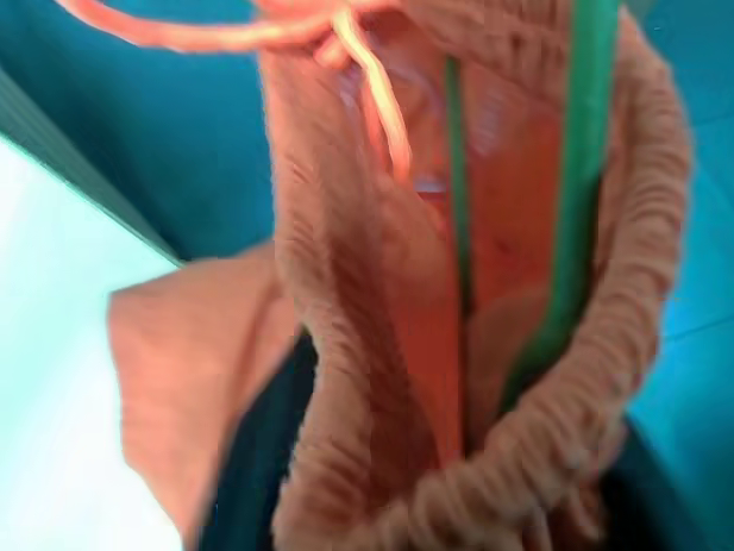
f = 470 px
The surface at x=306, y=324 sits 7.0 centimetres from the camera.
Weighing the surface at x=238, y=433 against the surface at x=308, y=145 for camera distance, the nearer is the surface at x=238, y=433.
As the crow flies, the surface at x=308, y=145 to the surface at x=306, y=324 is 4.1 centimetres.
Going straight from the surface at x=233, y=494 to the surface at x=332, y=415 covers 1.6 centimetres.
